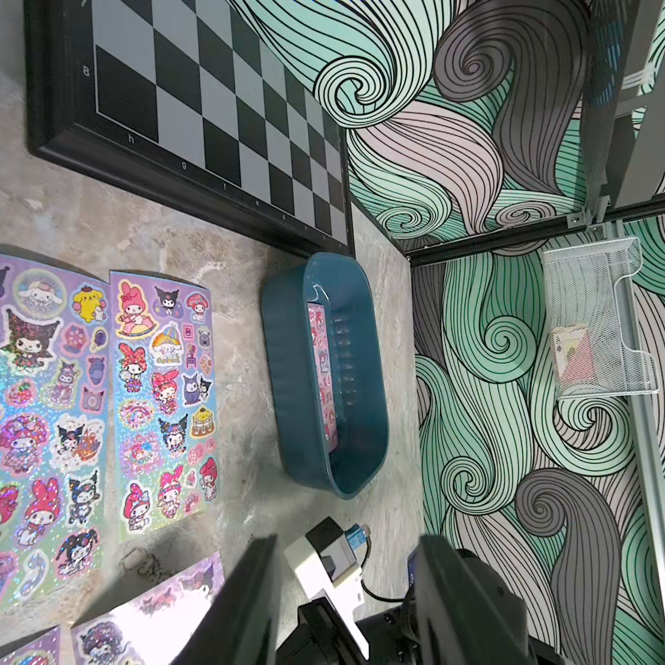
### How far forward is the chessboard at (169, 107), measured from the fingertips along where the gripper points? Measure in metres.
0.247 m ahead.

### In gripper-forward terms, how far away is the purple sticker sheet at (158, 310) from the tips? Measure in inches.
7.9 in from the fingertips.

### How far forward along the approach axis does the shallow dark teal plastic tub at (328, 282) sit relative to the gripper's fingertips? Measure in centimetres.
The shallow dark teal plastic tub at (328, 282): 39.6 cm.

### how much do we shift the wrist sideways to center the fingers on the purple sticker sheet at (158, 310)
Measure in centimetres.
14.5 cm to the left.

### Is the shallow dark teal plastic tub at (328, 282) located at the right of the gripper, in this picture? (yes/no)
no

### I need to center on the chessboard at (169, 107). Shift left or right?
It's left for the chessboard at (169, 107).

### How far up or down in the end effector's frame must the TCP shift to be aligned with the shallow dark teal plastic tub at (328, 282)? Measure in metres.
The gripper's vertical error to the shallow dark teal plastic tub at (328, 282), expressed in its own frame, is 0.069 m down.

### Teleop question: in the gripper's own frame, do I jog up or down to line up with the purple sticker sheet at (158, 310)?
To aim directly at the purple sticker sheet at (158, 310), the end effector must shift, in its own frame, down.

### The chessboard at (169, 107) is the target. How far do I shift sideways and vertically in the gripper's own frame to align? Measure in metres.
To center the chessboard at (169, 107) on the tool axis, the gripper moves 0.129 m to the left and 0.106 m up.

